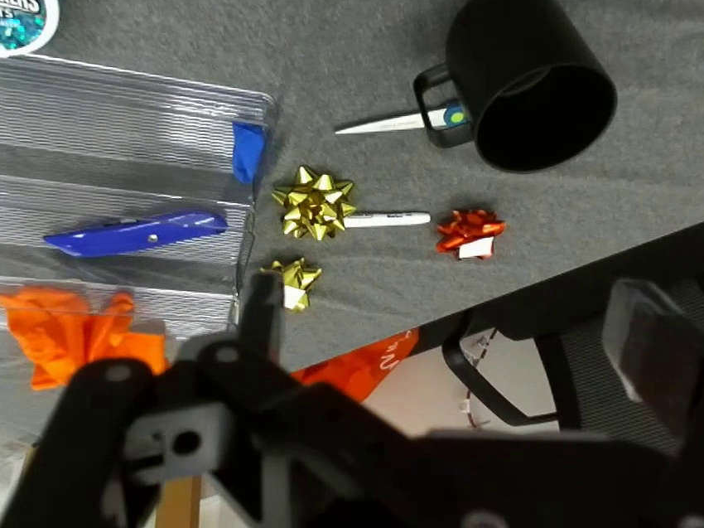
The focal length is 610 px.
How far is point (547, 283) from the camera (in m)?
1.165
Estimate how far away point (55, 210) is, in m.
0.466
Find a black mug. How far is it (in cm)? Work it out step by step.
Location: (523, 70)
Opposite edges: (431, 140), (580, 38)
Apparent size = sqrt((580 - 431)^2 + (140 - 38)^2) = 181 px
Physical size ≈ 10.3 cm
Depth = focal length * physical size / apparent size = 610 * 10.3 / 181 = 34.7 cm
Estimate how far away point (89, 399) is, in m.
0.099
